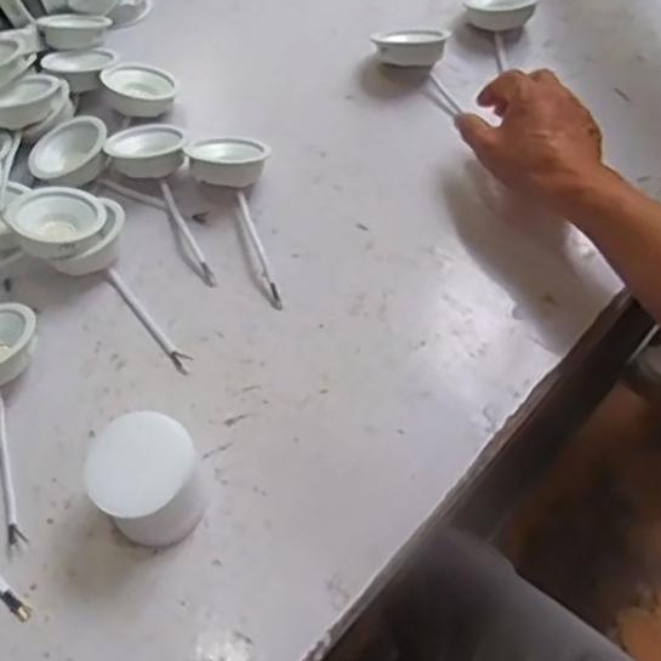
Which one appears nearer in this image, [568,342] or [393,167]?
[568,342]

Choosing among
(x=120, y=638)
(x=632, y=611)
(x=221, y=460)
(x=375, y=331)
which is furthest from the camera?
(x=632, y=611)

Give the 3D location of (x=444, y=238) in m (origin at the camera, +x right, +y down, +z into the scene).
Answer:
(0.086, -0.072, 0.601)

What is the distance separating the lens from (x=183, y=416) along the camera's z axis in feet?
1.71

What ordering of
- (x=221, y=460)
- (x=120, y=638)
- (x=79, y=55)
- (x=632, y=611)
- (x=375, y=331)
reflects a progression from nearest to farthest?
(x=120, y=638)
(x=221, y=460)
(x=375, y=331)
(x=79, y=55)
(x=632, y=611)

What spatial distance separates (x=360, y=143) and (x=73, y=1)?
13.81 inches

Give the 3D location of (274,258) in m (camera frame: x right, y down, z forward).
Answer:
(-0.044, -0.056, 0.591)

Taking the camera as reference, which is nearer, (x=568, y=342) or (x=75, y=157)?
(x=568, y=342)

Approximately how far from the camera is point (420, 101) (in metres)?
0.69

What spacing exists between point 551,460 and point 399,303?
0.92 m

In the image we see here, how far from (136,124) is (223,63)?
120mm

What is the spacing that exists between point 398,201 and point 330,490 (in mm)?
242

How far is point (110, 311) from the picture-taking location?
56.7 centimetres

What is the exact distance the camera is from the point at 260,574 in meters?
0.47

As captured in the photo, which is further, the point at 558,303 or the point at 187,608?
the point at 558,303

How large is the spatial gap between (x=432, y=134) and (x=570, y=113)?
0.13m

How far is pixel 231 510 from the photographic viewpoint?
49.3cm

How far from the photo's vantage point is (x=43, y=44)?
0.69 meters

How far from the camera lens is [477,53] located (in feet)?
2.40

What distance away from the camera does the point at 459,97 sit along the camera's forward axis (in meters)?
0.69

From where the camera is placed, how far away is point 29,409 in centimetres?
52.5

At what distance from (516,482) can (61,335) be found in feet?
3.22

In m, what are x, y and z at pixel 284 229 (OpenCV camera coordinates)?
(-0.037, -0.081, 0.610)
